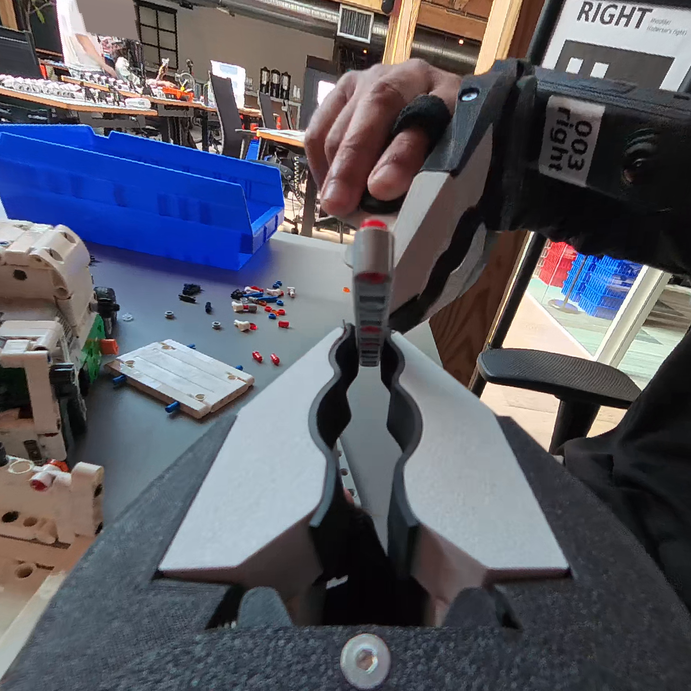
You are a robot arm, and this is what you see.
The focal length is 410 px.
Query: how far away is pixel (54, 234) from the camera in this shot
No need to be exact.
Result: Approximately 0.25m
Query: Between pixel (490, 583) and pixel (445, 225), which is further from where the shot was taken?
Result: Pixel (445, 225)
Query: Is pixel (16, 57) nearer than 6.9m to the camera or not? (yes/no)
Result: Yes
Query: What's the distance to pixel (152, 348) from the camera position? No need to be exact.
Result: Approximately 0.32m
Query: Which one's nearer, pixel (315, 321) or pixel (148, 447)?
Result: Pixel (148, 447)
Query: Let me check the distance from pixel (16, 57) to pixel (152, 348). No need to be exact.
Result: Approximately 4.38m
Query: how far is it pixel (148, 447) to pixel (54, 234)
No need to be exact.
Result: Approximately 0.13m
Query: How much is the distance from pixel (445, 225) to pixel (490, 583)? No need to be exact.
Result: Approximately 0.13m
